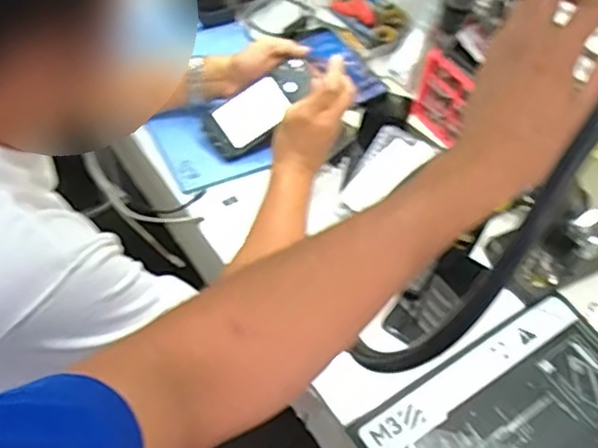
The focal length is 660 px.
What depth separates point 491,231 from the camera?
0.88 m

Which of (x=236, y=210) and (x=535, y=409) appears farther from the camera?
(x=236, y=210)

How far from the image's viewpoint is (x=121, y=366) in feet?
1.17

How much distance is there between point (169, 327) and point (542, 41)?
296mm

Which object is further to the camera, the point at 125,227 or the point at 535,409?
the point at 125,227

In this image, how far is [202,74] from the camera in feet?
3.02

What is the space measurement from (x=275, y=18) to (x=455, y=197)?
773mm

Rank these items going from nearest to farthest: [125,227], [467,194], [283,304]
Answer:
1. [283,304]
2. [467,194]
3. [125,227]

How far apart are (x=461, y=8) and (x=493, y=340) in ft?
1.35

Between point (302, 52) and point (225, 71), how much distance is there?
11.0 cm

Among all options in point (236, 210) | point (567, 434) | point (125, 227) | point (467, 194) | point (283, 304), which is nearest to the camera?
point (283, 304)

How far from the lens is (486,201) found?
43.2 centimetres

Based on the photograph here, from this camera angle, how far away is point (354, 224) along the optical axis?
425 mm

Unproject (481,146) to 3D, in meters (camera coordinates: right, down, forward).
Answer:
(0.122, -0.051, 0.439)

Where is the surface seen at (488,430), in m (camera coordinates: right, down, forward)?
(0.208, 0.227, 0.717)

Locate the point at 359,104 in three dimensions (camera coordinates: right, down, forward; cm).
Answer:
(9.4, -18.3, 101.8)

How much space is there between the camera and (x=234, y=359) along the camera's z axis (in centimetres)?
37.8

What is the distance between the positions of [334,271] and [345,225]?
0.115 ft

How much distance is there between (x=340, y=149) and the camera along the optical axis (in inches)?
37.28

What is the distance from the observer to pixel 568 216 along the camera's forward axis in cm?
75.5

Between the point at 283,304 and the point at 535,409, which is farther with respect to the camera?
the point at 535,409

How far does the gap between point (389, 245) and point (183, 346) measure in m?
0.14

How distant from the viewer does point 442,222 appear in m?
0.43
